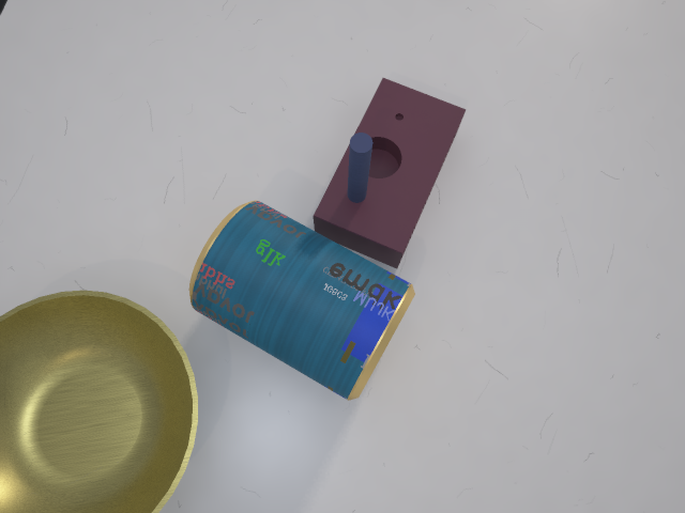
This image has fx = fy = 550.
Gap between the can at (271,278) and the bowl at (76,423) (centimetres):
1.7 centimetres
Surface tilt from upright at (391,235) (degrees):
90 deg
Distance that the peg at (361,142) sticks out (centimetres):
6.4 centimetres
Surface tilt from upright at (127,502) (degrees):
45 deg
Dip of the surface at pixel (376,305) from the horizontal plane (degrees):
14 deg
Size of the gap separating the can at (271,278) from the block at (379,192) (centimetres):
1.2 centimetres
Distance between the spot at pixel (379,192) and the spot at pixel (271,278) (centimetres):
9.9 centimetres
